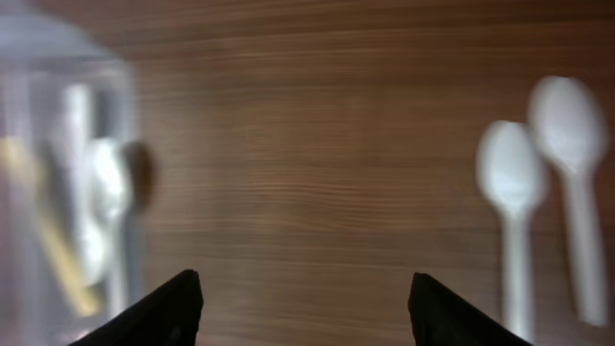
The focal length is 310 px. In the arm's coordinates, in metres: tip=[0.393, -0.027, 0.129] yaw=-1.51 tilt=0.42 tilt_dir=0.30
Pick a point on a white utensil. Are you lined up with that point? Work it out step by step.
White utensil: at (567, 121)
Where the gripper would land: (324, 215)
Error right in the image: about 0.164 m
Error up in the image: about 0.069 m
Image right, in the arm's axes = (cos(yaw), sin(yaw)) = (cos(-1.51), sin(-1.51)) = (0.061, -0.998)
Image up, in the arm's axes = (-sin(yaw), cos(yaw)) = (0.998, 0.061)
Move = error right * image right + error up * image up = 0.164 * (0.061, -0.998) + 0.069 * (0.998, 0.061) = (0.079, -0.159) m
Target = tip + move = (0.393, -0.027) + (0.079, -0.159) = (0.472, -0.186) m
Distance to move = sqrt(0.079^2 + (-0.159)^2) = 0.178 m
Lined up (within 0.02 m)? 0.178 >= 0.02, so no
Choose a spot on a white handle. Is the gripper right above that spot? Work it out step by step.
White handle: at (588, 264)
Where the gripper would land: (324, 215)
Error right in the image: about 0.180 m
Error up in the image: about -0.028 m
Image right, in the arm's axes = (cos(yaw), sin(yaw)) = (cos(-1.51), sin(-1.51)) = (0.061, -0.998)
Image up, in the arm's axes = (-sin(yaw), cos(yaw)) = (0.998, 0.061)
Move = error right * image right + error up * image up = 0.180 * (0.061, -0.998) + (-0.028) * (0.998, 0.061) = (-0.017, -0.181) m
Target = tip + move = (0.393, -0.027) + (-0.017, -0.181) = (0.376, -0.208) m
Distance to move = sqrt((-0.017)^2 + (-0.181)^2) = 0.182 m
Lined up (within 0.02 m)? 0.182 >= 0.02, so no
